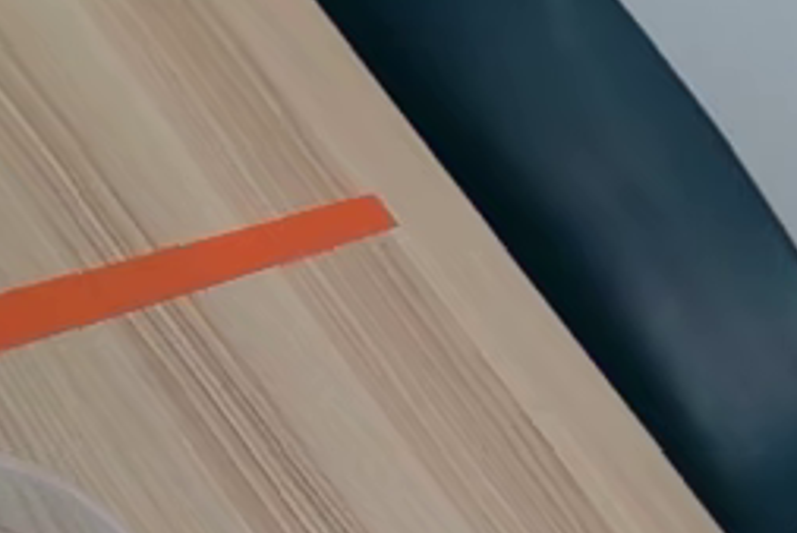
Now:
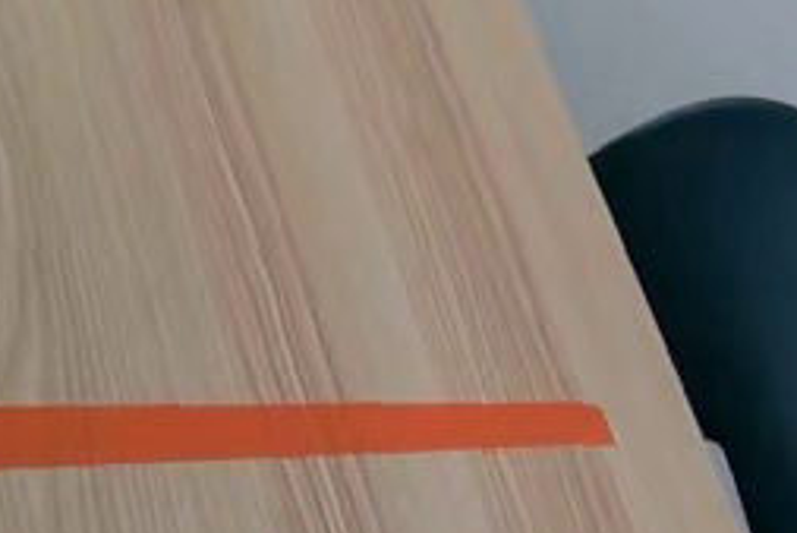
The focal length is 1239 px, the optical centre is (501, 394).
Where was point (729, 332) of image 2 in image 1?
[462, 103]
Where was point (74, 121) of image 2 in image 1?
out of view
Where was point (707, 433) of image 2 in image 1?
[467, 200]
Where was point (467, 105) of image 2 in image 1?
out of view
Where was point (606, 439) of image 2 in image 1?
[390, 223]
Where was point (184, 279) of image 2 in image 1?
out of view
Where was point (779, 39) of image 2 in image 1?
out of view
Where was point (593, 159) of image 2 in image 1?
out of view
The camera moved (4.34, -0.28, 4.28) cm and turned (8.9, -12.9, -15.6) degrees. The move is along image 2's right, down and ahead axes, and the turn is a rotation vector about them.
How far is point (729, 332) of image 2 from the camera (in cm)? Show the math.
Same point in image 1: (462, 103)
Lens distortion: small
With the camera's turn undone = (462, 103) rotated by (-8.9, 12.9, 15.6) degrees = (793, 333)
Shift in x = 793 - 729 = 64 px
Pixels from centre = 793 - 501 = 292 px
Depth = (focal length · move right - pixels from centre · move ahead) / shift = (1239 · 4.34 - 292 · 4.28) / 64 = (5377.26 - 1249.76) / 64 = 4127.5 / 64 = 64.5 cm
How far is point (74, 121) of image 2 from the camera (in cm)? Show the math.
Same point in image 1: out of view, so can't triangulate
Depth by eye ≈ 42.8 cm
